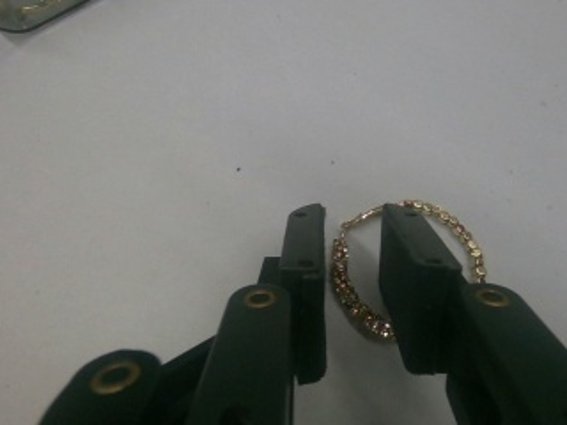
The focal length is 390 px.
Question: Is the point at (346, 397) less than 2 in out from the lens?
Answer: No

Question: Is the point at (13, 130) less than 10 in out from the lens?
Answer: Yes

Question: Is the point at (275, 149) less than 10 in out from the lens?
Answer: Yes

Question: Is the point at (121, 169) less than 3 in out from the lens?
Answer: No

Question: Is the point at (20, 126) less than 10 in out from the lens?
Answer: Yes

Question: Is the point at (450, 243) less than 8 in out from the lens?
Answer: Yes

